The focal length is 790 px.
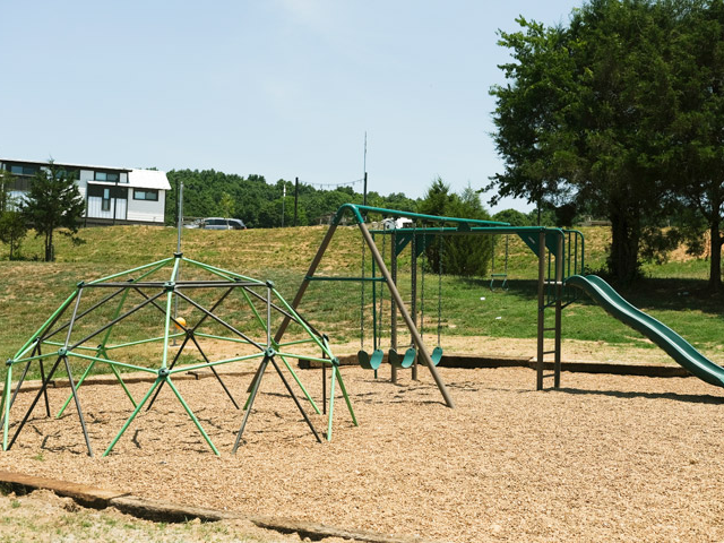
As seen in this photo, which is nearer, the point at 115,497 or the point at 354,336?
the point at 115,497

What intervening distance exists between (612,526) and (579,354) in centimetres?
891

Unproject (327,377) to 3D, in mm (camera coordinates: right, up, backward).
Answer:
(-446, -1367, -10213)

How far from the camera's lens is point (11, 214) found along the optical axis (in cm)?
3381

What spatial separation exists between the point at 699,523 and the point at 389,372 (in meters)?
6.79

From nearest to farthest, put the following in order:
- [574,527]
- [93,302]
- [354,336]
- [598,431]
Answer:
[574,527] < [598,431] < [354,336] < [93,302]

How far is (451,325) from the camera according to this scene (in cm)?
1759

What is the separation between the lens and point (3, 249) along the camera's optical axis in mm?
37636

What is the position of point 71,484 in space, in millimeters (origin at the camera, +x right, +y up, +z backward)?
(-1705, -1253, -4652)

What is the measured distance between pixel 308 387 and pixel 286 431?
267 cm

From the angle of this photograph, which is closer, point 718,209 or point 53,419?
point 53,419

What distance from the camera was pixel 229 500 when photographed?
4472mm

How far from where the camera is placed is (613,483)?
4740 mm

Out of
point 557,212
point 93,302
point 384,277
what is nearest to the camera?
point 384,277

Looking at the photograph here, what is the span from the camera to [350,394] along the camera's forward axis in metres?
8.51

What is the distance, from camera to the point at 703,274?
28.1 metres

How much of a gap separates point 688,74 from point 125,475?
67.2 ft

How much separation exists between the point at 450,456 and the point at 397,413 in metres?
1.83

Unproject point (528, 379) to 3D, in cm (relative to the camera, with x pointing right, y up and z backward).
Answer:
(217, -141, -1029)

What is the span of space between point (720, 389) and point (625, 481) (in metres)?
5.23

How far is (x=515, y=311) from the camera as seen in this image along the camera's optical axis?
19.2m

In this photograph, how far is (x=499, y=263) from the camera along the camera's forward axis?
3516cm

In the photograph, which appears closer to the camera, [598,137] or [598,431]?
[598,431]
